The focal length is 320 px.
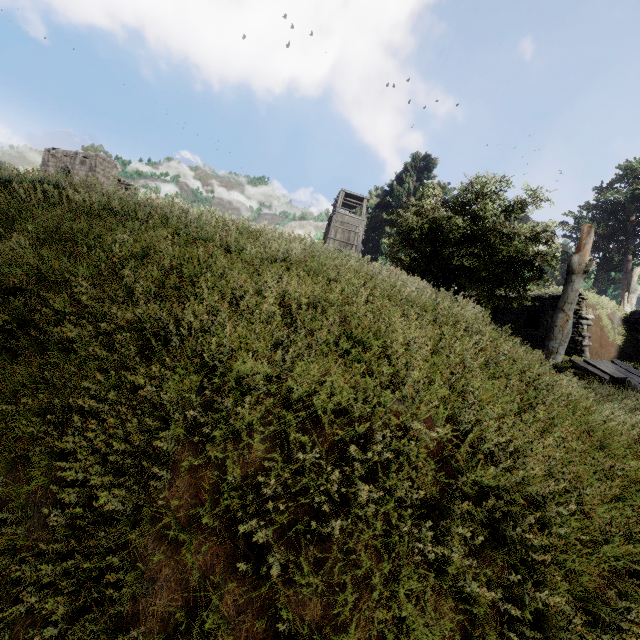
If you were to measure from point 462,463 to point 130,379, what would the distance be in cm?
166

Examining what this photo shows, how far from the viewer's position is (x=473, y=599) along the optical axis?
129 cm

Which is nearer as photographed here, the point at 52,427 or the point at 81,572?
the point at 81,572

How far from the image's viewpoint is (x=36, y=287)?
210cm

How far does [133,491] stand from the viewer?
1.49 meters

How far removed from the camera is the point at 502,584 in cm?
132

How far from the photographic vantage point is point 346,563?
1356 mm

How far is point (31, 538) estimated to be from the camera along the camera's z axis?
1.37m

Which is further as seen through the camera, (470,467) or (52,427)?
(52,427)

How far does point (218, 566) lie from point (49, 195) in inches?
132

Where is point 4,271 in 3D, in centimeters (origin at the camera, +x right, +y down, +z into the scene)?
(-204, -31, 207)

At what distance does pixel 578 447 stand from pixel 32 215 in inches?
168

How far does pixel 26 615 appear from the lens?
1.26 m

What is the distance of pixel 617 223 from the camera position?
23406mm

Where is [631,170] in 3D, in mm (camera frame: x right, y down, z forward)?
(21461, -10300, 22047)

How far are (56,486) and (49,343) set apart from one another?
77 cm

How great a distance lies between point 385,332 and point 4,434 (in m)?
2.16

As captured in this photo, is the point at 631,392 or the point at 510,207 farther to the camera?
the point at 510,207

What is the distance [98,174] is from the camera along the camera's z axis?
1025 inches

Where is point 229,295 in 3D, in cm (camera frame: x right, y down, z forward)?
(-56, -15, 198)

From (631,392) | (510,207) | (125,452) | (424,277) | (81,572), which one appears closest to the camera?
(81,572)

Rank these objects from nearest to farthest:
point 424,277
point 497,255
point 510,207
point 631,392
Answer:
1. point 631,392
2. point 497,255
3. point 510,207
4. point 424,277

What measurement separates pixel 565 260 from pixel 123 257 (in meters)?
33.2
